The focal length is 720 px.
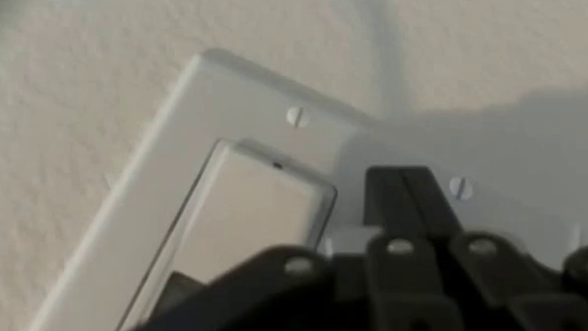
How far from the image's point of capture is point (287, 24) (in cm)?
21.0

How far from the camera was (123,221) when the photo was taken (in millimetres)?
173

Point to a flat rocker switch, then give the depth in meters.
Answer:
(254, 215), 0.178 meters

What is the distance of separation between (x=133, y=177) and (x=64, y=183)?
0.017 m

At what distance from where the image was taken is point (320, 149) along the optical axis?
190 mm

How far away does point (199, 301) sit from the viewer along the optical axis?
0.361 feet

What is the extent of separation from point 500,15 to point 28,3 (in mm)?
140

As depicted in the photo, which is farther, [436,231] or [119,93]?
[119,93]

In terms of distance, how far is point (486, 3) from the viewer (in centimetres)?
22.6

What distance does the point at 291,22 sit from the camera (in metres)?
0.211

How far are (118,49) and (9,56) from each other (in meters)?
0.028

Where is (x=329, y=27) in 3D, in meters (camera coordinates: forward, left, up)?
(0.213, -0.010, 0.041)

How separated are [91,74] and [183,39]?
2.8 centimetres

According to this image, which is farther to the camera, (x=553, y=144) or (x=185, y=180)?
(x=553, y=144)

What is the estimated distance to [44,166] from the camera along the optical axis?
178mm

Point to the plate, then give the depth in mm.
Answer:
(246, 95), 193 mm

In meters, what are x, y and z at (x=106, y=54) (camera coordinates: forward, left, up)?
(0.195, 0.051, 0.030)

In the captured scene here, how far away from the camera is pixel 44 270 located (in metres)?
0.167

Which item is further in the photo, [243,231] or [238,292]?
[243,231]
